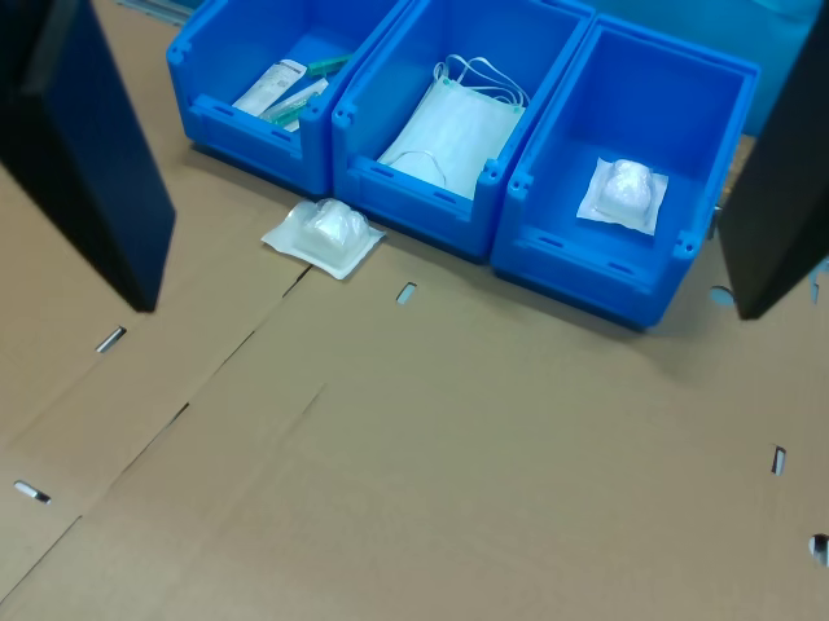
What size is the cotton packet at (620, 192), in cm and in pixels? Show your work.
Physical span ~ 6.7 cm
Edges: (590, 185), (660, 203)
Span in the image = sqrt((660 - 590)**2 + (203 - 185)**2) = 72 px
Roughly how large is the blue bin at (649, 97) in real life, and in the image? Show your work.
Physical span ~ 25.5 cm
Edges: (574, 305), (666, 37)
Span in the image = sqrt((666 - 574)**2 + (305 - 37)**2) = 283 px
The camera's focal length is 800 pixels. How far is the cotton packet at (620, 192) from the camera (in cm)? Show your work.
Depth = focal length * physical span / span in the image = 800 * 6.7 / 72 = 74.4 cm
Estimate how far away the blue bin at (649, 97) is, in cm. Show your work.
Depth = focal length * physical span / span in the image = 800 * 25.5 / 283 = 72.1 cm
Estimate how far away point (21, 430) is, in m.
0.541
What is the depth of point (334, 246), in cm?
67.1
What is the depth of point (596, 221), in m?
0.745
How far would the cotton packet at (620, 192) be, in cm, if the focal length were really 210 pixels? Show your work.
Depth = focal length * physical span / span in the image = 210 * 6.7 / 72 = 19.5 cm
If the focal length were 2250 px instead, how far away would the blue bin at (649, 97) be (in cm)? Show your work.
Depth = focal length * physical span / span in the image = 2250 * 25.5 / 283 = 202.7 cm
